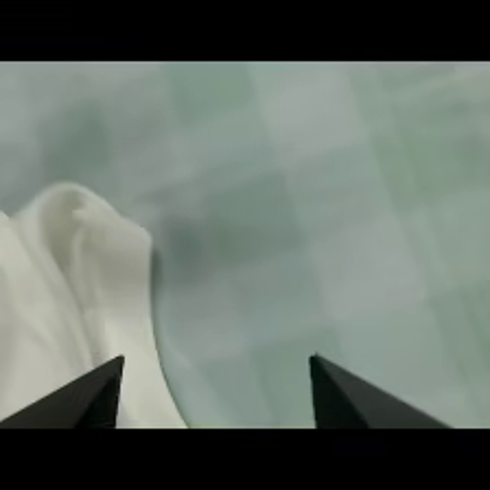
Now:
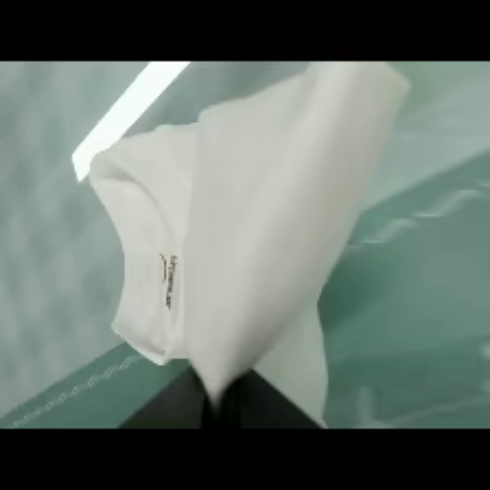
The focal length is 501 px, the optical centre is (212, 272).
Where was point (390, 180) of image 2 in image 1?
out of view
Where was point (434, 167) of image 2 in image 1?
out of view
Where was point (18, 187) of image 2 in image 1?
out of view
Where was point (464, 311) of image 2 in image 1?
out of view
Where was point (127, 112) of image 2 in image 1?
out of view
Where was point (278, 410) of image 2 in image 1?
on the gripper
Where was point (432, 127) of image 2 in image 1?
out of view
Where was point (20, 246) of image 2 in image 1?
out of view
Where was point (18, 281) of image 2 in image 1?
out of view
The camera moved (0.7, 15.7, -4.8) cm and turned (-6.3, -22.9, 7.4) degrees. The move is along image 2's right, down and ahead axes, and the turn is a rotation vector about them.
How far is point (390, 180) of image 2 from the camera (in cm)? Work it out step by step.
In image 1: out of view, so can't triangulate
Estimated depth: about 28.7 cm
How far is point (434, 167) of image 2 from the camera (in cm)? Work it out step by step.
In image 1: out of view, so can't triangulate
Estimated depth: about 27.0 cm
